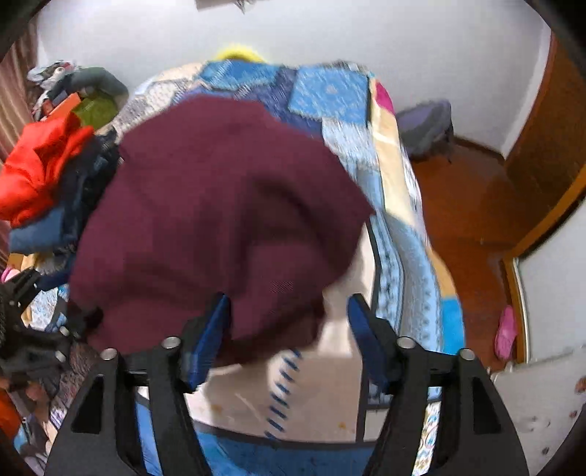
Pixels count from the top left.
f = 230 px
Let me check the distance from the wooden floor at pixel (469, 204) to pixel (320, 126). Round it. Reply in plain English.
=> Between the wooden floor at pixel (469, 204) and pixel (320, 126), the distance is 107cm.
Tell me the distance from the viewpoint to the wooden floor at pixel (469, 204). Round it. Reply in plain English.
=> Relative to the camera, the wooden floor at pixel (469, 204) sits at a depth of 94cm.
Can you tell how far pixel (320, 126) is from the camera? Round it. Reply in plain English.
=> Along the camera's viewing axis, pixel (320, 126) is 44cm out.
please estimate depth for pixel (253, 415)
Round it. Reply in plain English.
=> The depth at pixel (253, 415) is 11cm.
